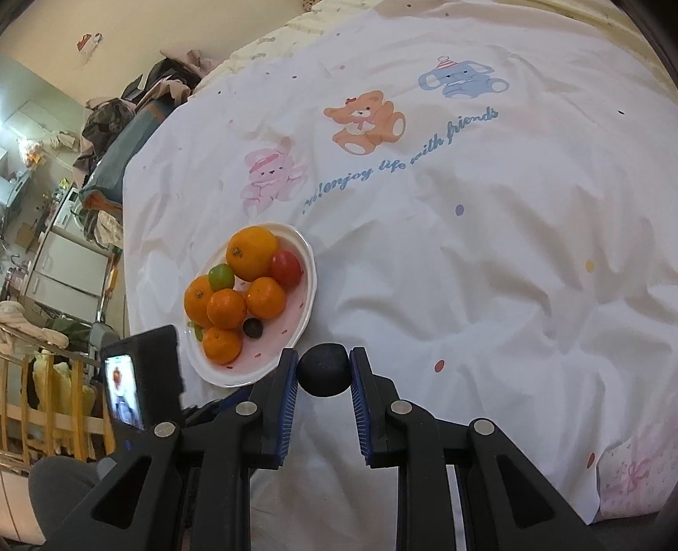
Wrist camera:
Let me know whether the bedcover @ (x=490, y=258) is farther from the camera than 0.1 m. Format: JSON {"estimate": true}
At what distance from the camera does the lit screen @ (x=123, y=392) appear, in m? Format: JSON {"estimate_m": 0.107}
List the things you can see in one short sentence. I can see a plate of fruit, a white printed sheet, black gripper jaws holding a dark round object, a device with a lit screen, wooden rails and a pile of clothes.
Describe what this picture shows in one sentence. A black gripper holds a dark round item above a white sheet printed with cartoon animals, beside a plate of mostly orange fruit in a cluttered room.
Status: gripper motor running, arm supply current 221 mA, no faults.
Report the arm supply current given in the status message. The arm supply current is 221 mA.
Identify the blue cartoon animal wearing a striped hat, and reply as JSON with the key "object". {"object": "elephant"}
